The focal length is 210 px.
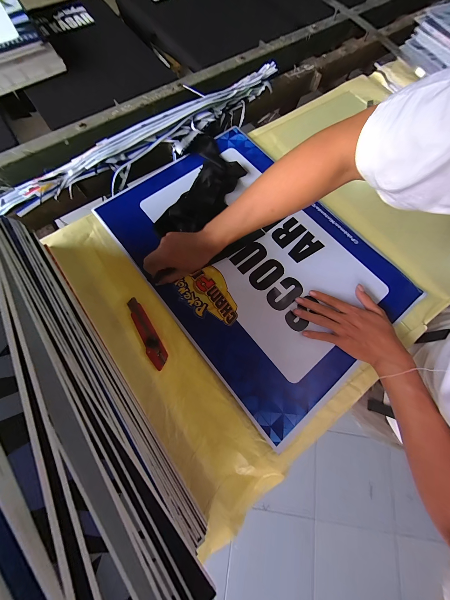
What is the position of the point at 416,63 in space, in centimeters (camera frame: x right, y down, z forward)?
(60.3, -74.6, 64.5)

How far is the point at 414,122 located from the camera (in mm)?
196

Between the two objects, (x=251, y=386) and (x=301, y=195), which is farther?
(x=251, y=386)

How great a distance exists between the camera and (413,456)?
32.5cm

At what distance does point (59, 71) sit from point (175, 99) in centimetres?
38.2

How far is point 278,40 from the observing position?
0.609 meters

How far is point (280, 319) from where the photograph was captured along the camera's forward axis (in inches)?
16.33

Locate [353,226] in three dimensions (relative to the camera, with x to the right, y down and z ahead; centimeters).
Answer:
(29.7, -17.2, 48.4)

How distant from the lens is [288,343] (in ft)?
1.321

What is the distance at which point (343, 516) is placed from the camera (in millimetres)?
1075

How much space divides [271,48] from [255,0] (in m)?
0.404

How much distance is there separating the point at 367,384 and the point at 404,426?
72mm

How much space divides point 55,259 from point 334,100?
864 mm

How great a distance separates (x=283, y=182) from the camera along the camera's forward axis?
1.003 ft

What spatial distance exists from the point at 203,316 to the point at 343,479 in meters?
1.329

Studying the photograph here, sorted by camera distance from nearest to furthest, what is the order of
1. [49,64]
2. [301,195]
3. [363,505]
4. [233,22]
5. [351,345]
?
1. [301,195]
2. [351,345]
3. [49,64]
4. [233,22]
5. [363,505]

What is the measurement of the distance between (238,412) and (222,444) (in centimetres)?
5.5

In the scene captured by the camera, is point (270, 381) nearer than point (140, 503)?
No

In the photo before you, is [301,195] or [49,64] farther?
[49,64]

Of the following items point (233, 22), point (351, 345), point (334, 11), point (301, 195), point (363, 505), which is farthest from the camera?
point (363, 505)

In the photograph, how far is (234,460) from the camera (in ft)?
1.174

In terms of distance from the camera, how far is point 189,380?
0.388 meters

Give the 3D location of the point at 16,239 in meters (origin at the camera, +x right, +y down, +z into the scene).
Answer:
(-0.344, -0.100, 0.349)
